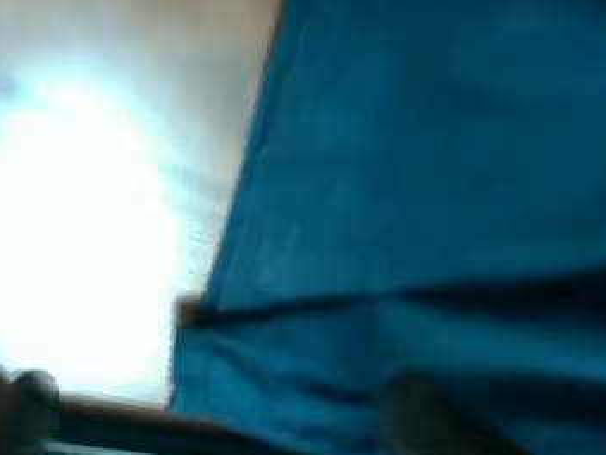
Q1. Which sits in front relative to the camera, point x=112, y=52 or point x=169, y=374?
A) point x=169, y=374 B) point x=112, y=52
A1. B

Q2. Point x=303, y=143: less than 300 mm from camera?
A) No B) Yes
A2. B

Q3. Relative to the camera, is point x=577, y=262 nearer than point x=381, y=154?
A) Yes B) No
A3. B

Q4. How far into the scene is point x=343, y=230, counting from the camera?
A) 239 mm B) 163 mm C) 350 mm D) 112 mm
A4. A

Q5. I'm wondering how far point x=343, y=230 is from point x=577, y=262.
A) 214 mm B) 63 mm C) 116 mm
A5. C

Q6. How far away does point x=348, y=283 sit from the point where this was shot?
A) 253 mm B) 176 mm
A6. A

